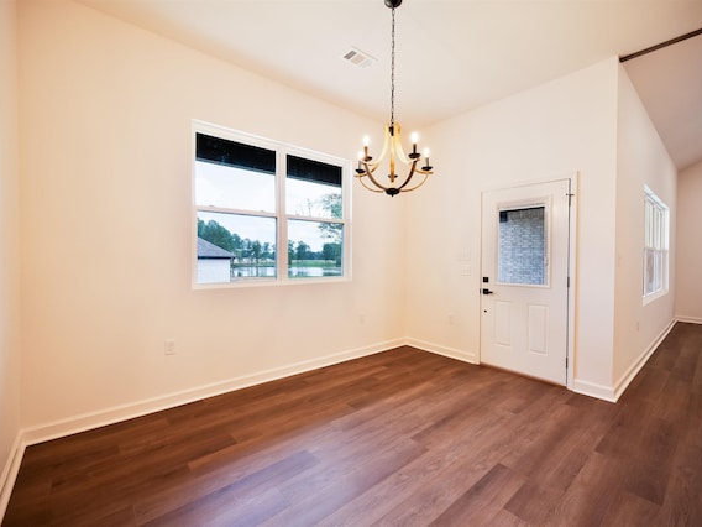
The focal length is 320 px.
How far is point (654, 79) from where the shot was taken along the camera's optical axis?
3425 mm

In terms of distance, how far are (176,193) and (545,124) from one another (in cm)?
386

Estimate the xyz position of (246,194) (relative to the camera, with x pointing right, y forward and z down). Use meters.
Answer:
(-1.11, 3.39, -0.73)

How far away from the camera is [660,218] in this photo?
17.8ft

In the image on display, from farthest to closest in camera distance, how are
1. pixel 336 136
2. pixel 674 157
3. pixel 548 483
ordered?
1. pixel 674 157
2. pixel 336 136
3. pixel 548 483

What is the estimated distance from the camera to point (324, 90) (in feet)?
12.1

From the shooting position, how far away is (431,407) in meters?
2.88

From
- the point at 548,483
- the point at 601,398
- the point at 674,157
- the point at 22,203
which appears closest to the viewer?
the point at 548,483

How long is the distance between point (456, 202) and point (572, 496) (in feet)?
10.9

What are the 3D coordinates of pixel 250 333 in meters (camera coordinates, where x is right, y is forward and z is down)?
(-1.05, 3.32, 0.73)

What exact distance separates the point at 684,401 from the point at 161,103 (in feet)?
18.1

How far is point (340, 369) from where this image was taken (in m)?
3.83

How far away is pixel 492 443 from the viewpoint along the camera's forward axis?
2.31 metres

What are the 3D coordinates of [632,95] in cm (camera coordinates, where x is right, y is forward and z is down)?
(307, 345, -183)

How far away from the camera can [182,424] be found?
2551mm

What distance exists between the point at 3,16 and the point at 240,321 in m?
2.63

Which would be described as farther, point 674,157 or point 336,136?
point 674,157

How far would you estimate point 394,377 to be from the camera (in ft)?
11.8

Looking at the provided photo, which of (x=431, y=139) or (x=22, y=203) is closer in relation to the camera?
(x=22, y=203)

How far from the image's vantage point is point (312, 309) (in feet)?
12.5

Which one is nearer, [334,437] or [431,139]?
[334,437]

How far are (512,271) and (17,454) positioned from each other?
15.1ft

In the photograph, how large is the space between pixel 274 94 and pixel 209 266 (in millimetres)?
1996
